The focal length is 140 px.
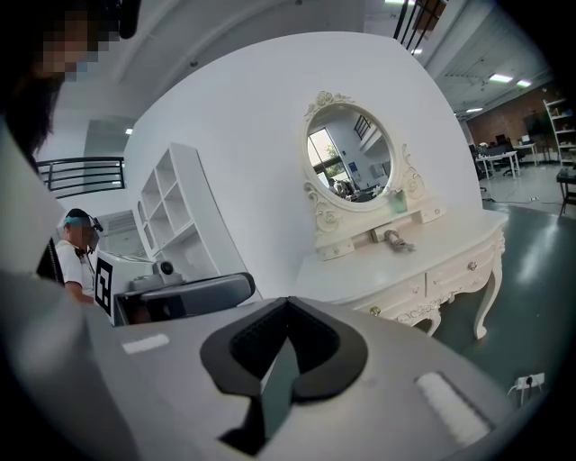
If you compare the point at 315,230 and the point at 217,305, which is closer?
the point at 217,305

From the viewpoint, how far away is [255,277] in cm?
104.5

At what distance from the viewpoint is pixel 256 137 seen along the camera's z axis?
0.75m

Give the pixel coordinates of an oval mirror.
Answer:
(349,167)

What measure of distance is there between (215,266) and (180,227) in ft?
1.53

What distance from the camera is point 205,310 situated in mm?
96

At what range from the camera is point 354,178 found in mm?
679

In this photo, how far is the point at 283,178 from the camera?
2.517ft

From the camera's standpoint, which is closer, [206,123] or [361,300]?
[361,300]

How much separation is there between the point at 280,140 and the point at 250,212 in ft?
1.62

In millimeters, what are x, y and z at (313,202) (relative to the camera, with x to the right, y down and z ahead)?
(140, -155, 729)

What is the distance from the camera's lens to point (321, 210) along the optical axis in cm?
73.0

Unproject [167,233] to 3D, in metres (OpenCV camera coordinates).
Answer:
(-1.188, 0.033, 1.083)

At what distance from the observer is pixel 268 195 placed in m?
0.83

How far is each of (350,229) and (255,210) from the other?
60.3 cm

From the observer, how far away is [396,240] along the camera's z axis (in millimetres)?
443

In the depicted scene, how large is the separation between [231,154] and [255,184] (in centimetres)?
29.5

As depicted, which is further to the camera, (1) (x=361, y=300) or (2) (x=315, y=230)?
(2) (x=315, y=230)
